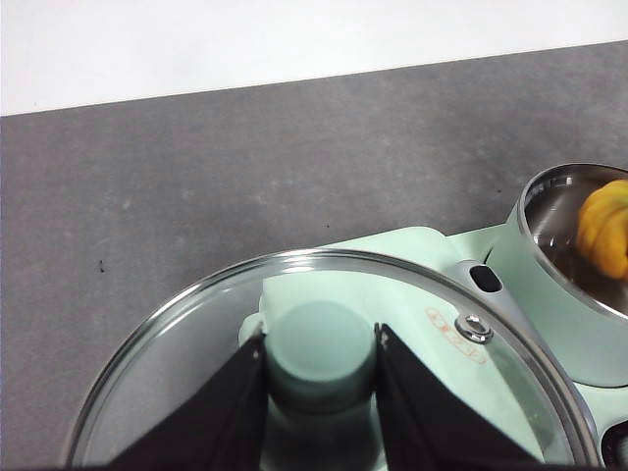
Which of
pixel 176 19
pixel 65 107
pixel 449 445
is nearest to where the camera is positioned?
pixel 449 445

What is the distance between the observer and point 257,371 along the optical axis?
9.6 cm

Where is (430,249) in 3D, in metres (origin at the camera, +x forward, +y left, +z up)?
(0.367, -0.090, -0.011)

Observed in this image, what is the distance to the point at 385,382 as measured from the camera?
0.094 metres

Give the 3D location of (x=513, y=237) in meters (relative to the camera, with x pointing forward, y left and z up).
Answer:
(0.338, -0.145, -0.001)

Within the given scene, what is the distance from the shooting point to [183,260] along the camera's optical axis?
17.66 inches

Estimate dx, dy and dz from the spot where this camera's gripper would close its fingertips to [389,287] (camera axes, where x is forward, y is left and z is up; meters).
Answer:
(0.059, -0.027, 0.009)

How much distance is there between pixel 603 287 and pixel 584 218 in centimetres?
5.7

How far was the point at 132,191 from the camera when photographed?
503 mm

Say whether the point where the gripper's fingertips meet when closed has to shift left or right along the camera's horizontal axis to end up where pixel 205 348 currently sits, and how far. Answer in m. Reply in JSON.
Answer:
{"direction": "left", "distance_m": 0.045}

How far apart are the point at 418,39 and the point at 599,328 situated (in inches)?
21.59

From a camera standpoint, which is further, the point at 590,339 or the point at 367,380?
the point at 590,339

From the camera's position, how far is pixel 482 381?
160mm

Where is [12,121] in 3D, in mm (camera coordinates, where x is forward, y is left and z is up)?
(564, 390, 145)

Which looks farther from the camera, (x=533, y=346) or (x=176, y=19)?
(x=176, y=19)

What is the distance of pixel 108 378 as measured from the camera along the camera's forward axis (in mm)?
153

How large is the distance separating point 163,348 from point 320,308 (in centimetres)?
7.7

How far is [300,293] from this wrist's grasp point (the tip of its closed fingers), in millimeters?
62

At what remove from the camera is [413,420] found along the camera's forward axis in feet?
0.252

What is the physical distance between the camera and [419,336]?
17.0 cm

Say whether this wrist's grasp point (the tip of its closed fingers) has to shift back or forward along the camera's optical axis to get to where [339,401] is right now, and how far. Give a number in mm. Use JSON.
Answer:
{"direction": "back", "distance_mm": 19}

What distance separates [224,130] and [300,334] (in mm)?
514

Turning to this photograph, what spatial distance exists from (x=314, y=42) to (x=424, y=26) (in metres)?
0.177

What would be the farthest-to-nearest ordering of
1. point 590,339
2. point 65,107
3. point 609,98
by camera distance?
point 609,98 → point 65,107 → point 590,339

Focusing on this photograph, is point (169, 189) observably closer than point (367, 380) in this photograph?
No

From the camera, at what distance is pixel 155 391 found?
160 mm

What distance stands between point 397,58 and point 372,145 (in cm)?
20.9
